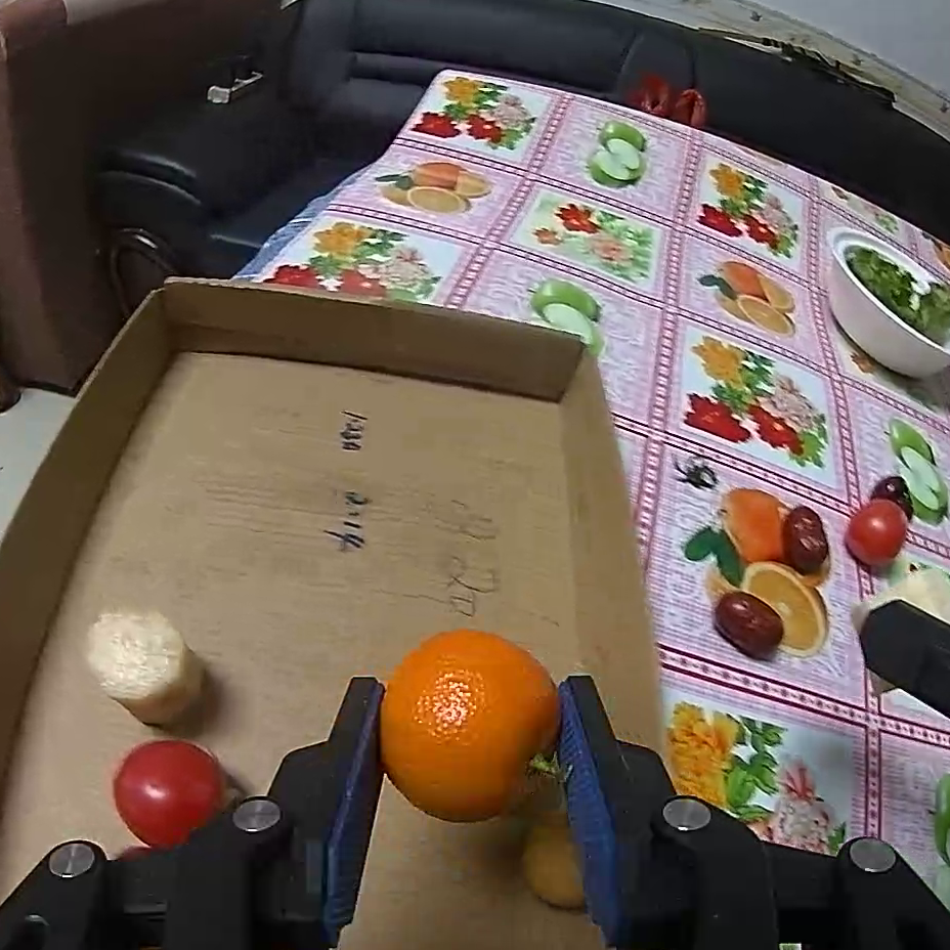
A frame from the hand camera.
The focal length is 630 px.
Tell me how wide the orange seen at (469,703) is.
2.9 centimetres
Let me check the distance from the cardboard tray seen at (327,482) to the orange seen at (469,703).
15.8 centimetres
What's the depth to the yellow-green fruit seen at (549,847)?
15.9 centimetres
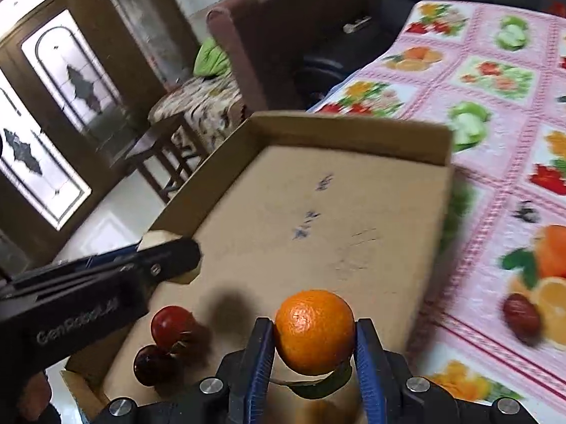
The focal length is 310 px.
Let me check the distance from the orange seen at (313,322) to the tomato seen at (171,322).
11.3 centimetres
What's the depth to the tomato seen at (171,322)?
17.6 centimetres
